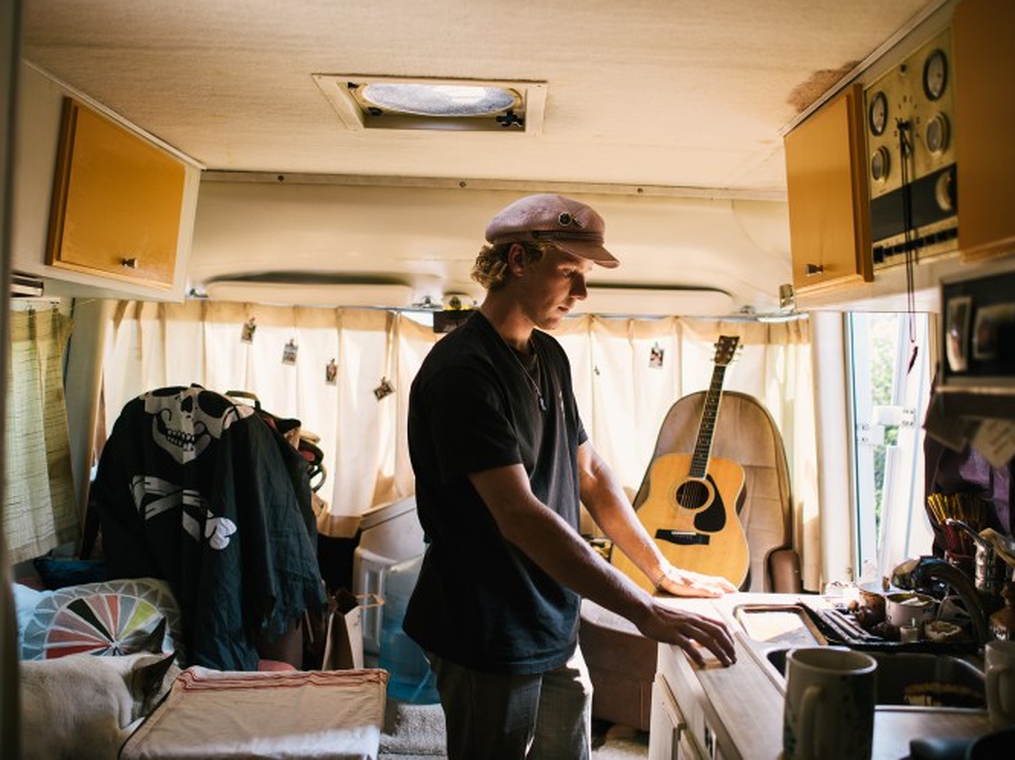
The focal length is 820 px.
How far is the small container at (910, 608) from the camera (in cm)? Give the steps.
Opposite edges: (885, 606), (936, 606)
Real size ≈ 10.7 cm
Size in pixels = 936 - 885 = 51 px
Depth = focal length × real size / size in pixels = 820 × 10.7 / 51 = 172.0 cm
